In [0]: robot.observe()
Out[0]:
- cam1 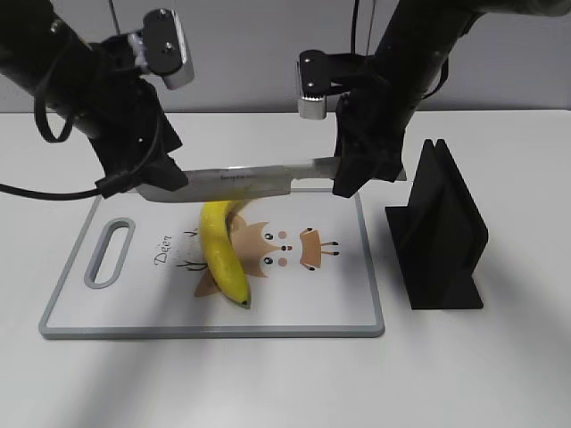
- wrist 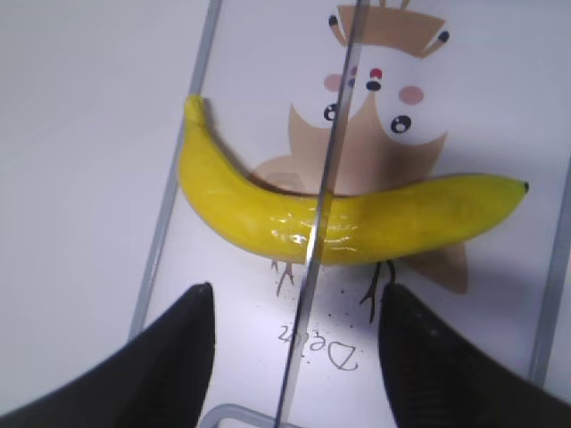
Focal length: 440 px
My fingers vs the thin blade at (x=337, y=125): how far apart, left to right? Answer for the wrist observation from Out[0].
Right by 0.028 m.
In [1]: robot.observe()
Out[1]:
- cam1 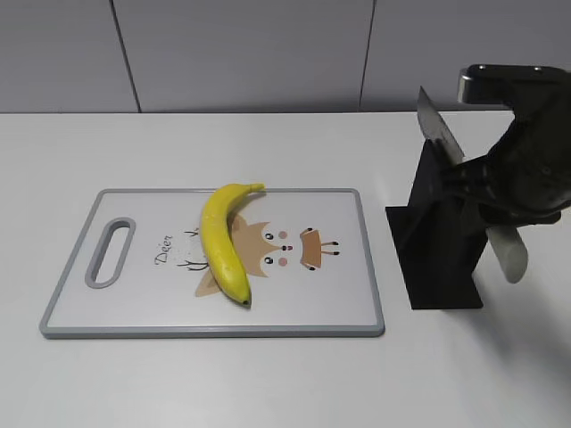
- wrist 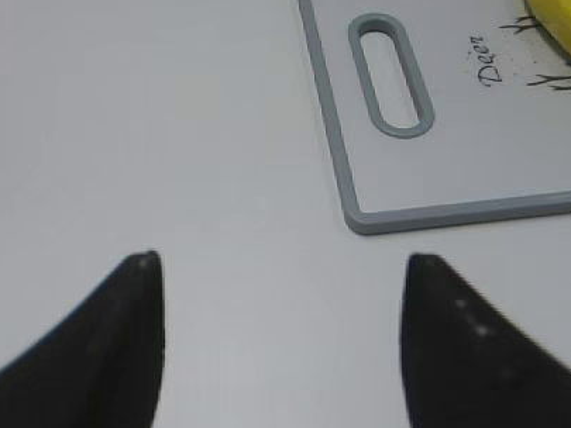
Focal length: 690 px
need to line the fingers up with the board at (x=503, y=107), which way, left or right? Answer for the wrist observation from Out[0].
Right.
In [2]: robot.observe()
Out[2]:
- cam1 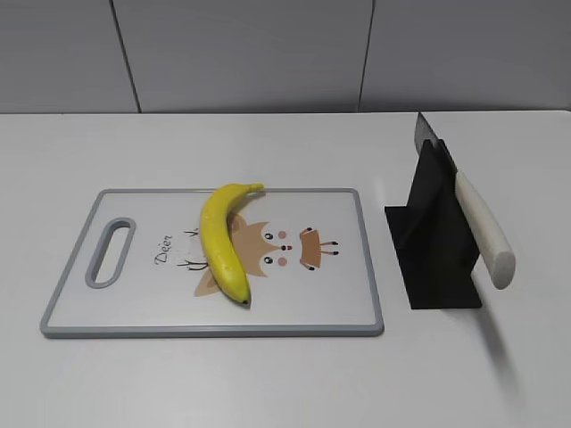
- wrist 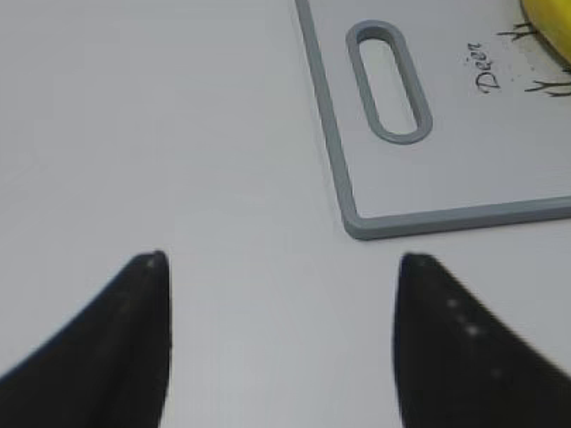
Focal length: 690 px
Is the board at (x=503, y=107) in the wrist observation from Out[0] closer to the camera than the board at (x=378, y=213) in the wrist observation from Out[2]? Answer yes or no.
Yes.
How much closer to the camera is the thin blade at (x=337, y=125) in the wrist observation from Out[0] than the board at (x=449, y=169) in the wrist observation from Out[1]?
0.130 m.
